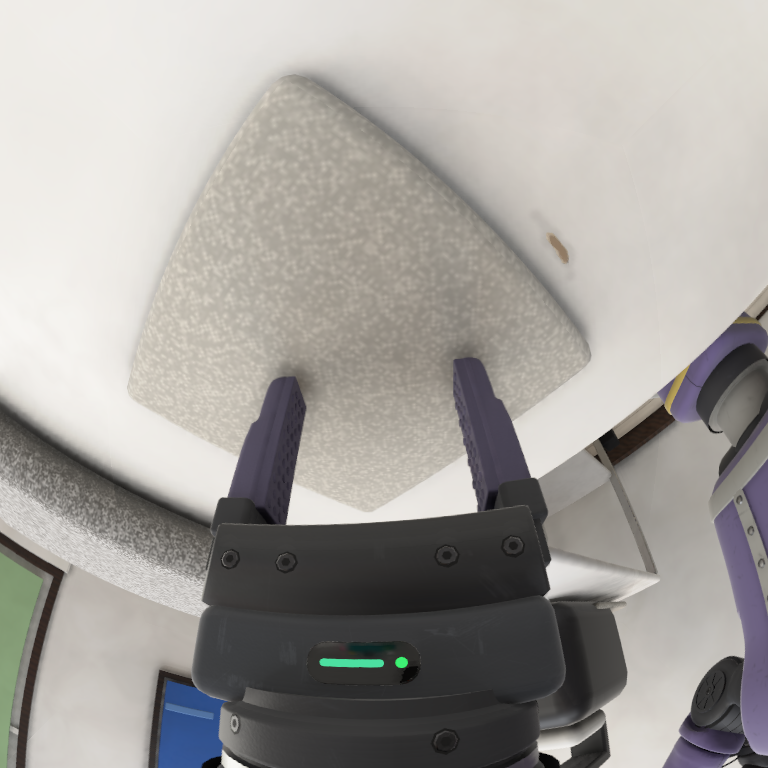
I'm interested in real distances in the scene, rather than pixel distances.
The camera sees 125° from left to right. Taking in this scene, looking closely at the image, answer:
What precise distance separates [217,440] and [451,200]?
14.7 cm

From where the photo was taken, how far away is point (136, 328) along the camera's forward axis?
5.22 inches

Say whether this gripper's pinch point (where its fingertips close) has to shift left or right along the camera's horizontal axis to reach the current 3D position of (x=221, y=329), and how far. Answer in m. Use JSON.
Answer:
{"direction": "left", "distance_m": 0.057}

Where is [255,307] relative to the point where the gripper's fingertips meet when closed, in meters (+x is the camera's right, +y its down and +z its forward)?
(-0.041, -0.026, -0.016)

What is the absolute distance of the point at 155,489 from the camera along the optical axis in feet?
0.726

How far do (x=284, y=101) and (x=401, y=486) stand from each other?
0.178 m

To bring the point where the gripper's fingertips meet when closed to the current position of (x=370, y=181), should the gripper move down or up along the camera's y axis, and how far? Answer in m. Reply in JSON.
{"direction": "up", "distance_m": 0.058}

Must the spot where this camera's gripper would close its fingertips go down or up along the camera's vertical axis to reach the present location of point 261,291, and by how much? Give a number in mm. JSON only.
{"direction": "up", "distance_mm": 31}

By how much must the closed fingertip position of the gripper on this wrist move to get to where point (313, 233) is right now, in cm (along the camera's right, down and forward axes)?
(-1.8, -4.6, -3.2)

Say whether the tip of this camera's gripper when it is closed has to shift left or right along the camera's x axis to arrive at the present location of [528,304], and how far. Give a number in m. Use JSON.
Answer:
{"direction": "right", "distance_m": 0.054}

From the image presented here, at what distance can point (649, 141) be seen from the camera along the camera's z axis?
83 mm

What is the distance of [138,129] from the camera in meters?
0.079

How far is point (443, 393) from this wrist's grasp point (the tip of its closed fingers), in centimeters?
3.0

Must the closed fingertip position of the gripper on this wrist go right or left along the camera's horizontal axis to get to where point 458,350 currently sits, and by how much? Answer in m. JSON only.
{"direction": "right", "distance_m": 0.031}

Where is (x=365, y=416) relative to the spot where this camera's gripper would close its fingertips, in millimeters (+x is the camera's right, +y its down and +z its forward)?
(-5, 14, 19)

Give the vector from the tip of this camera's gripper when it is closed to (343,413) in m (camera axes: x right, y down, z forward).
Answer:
(-0.014, 0.012, 0.018)

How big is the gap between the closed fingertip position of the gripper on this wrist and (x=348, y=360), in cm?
1.3

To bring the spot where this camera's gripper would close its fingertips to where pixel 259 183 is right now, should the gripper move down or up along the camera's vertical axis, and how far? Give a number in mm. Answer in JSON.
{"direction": "up", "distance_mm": 59}

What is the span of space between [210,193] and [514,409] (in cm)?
14.5

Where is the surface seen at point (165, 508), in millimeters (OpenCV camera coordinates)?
(-180, 103, 240)
